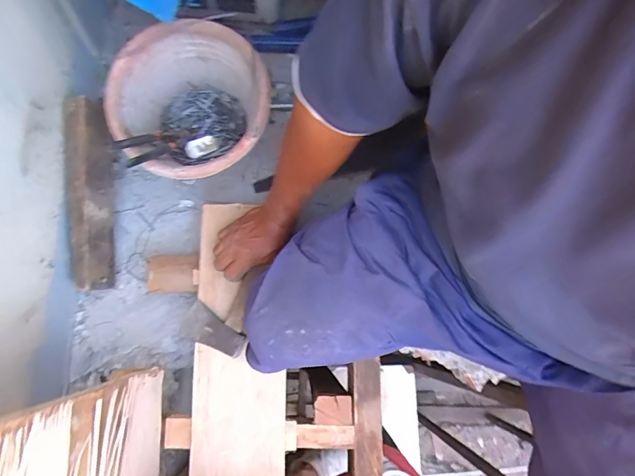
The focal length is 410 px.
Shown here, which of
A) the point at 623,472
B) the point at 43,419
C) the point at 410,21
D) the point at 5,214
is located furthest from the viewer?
the point at 5,214

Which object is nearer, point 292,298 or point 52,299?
point 292,298

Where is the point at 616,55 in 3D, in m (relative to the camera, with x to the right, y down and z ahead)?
(0.125, -0.076, 0.189)

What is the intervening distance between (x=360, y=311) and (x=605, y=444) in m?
0.302

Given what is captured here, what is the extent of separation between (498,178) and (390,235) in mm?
210

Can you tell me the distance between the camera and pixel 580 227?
0.267 metres

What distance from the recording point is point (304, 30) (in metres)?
0.818

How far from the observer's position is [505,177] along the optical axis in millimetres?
272

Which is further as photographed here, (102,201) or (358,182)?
(358,182)

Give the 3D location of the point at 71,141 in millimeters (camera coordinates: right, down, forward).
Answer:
(-407, -159, 661)

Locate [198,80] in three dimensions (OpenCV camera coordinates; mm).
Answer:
(-218, -284, 750)

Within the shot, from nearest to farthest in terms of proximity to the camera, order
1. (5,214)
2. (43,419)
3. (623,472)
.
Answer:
(43,419) → (623,472) → (5,214)

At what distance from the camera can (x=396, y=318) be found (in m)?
0.492

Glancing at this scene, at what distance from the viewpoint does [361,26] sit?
30.6 centimetres

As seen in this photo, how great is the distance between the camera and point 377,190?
19.03 inches

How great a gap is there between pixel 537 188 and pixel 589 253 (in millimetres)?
61

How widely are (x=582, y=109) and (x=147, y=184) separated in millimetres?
719

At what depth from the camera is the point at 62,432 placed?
0.348 meters

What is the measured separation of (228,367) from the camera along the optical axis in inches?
25.10

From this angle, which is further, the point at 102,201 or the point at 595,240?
the point at 102,201

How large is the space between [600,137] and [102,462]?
51.6cm

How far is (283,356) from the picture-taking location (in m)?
0.540

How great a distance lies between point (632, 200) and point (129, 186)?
756mm
